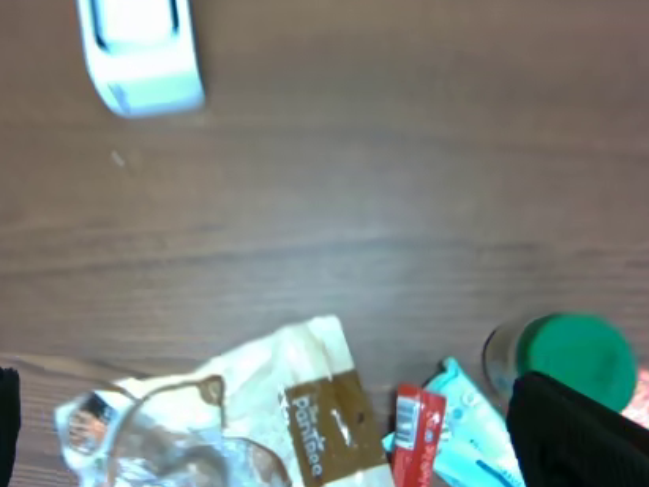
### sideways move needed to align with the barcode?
right by 9.7 centimetres

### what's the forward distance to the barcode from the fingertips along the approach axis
19.6 centimetres

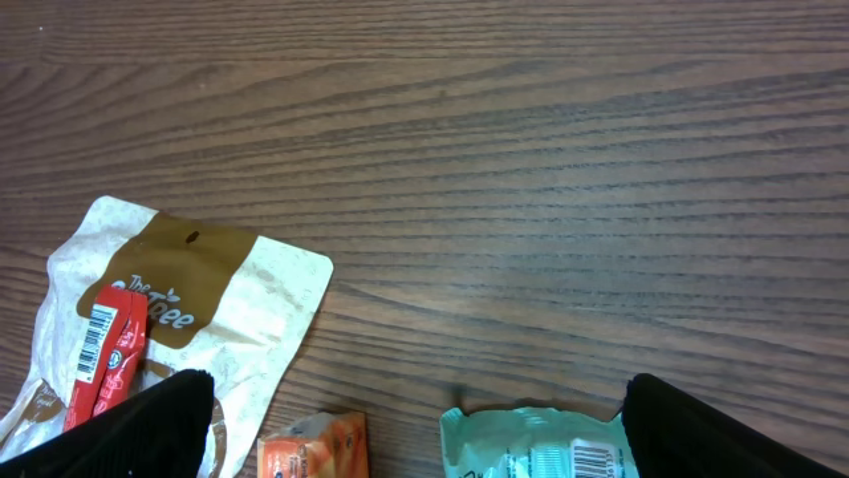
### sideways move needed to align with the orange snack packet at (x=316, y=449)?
left by 3.6 centimetres

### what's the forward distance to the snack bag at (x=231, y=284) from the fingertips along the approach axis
10.4 centimetres

